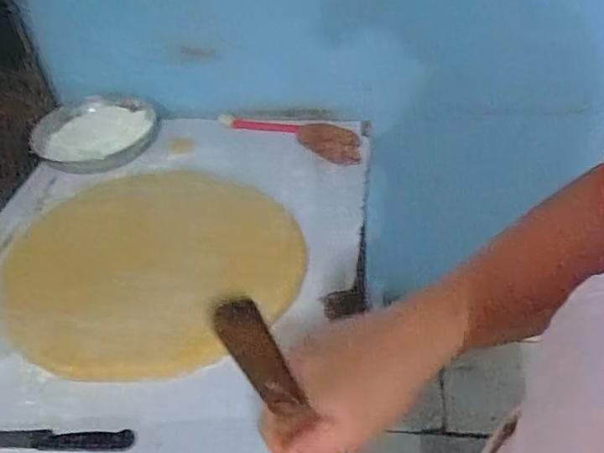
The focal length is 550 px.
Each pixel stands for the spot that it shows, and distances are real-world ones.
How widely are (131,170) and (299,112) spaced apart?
41.1 cm

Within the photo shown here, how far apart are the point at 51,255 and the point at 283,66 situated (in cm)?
60.0

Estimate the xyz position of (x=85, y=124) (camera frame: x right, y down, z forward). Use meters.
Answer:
(-0.457, -0.215, 1.159)

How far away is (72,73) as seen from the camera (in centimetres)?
115.6

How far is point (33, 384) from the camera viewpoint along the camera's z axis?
0.741 meters

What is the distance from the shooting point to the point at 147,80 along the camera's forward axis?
47.14 inches

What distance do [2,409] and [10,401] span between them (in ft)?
0.045

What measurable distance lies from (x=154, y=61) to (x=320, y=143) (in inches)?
15.37

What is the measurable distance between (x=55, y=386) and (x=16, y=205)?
420mm

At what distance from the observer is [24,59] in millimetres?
1096

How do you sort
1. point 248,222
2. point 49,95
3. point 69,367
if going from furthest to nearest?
point 49,95 → point 248,222 → point 69,367

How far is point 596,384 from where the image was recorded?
207mm

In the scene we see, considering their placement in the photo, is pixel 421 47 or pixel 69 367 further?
pixel 421 47

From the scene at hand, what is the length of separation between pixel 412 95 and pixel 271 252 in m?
0.554

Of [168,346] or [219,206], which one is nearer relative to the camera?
[168,346]

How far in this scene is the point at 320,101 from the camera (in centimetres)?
124.4

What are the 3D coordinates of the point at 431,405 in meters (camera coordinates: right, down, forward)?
(0.082, 0.114, 0.349)

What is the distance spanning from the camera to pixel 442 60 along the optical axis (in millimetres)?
1118

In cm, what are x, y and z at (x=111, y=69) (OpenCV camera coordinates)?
(-40.1, -33.2, 115.7)

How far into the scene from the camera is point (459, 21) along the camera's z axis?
3.346 ft

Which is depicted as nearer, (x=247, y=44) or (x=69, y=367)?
(x=69, y=367)

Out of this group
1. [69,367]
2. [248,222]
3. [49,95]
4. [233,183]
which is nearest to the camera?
[69,367]

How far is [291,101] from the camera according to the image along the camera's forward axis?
1257 millimetres
